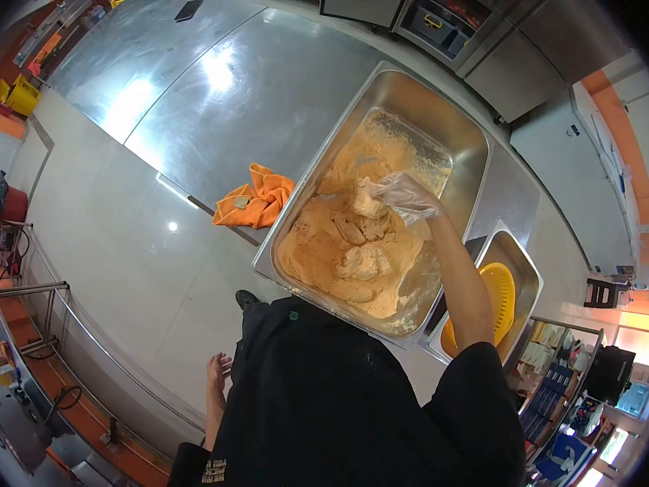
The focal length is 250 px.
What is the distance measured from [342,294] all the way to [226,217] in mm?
304

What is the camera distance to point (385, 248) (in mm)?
550

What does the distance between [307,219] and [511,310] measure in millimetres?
554

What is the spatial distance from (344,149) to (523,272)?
558 mm

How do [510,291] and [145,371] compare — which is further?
[145,371]

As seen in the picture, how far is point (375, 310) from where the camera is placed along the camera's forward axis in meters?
0.53

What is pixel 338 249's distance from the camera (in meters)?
0.54

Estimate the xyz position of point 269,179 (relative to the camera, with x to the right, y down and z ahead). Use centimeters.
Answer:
(-11.8, -13.9, 51.6)

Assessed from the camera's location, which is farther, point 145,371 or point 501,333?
point 145,371

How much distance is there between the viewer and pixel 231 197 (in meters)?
0.52

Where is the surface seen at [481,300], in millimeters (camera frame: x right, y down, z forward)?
(238, 83, 316)

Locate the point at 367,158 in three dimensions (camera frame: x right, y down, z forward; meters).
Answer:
(0.104, -0.204, 0.567)

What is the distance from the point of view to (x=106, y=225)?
3.949 ft

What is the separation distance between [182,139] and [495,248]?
0.82m

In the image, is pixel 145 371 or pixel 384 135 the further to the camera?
pixel 145 371

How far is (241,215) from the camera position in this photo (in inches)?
20.07

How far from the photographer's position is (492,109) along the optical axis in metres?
1.47

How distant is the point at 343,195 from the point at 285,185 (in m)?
0.13

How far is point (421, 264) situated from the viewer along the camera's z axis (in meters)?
0.52

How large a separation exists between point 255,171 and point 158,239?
1.08 metres

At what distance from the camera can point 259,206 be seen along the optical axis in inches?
20.28
